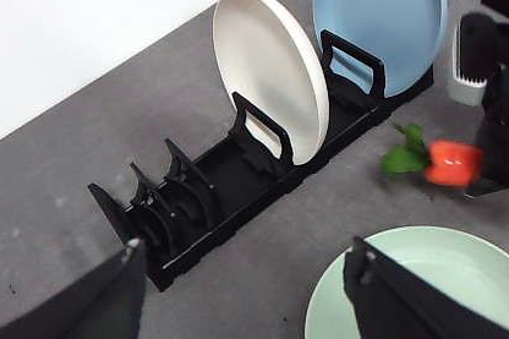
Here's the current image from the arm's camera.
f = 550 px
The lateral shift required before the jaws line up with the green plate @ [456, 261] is 0.191 m to the right.
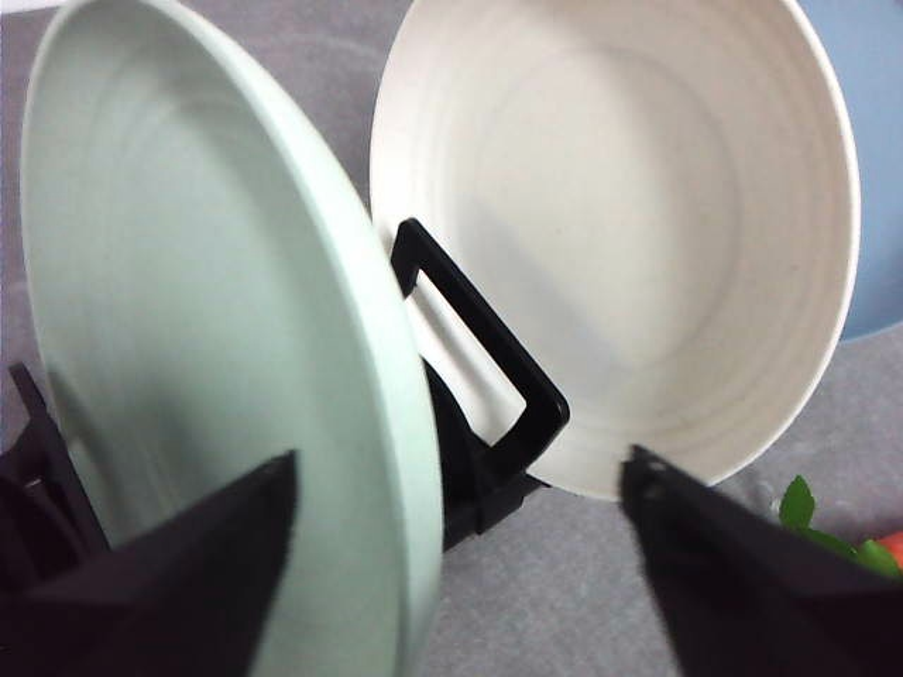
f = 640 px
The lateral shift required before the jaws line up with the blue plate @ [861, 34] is 0.185 m to the right.
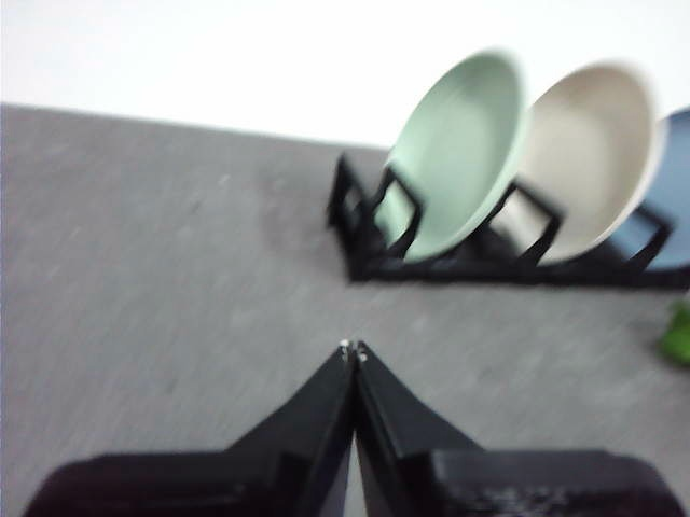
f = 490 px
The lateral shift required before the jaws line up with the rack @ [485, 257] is 0.142 m to the right.
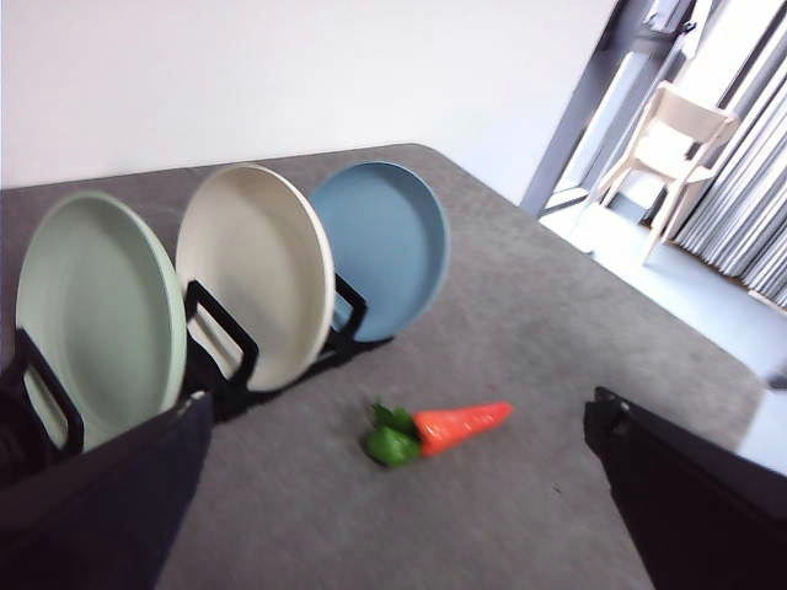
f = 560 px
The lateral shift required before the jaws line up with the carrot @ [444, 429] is 0.040 m to the right.
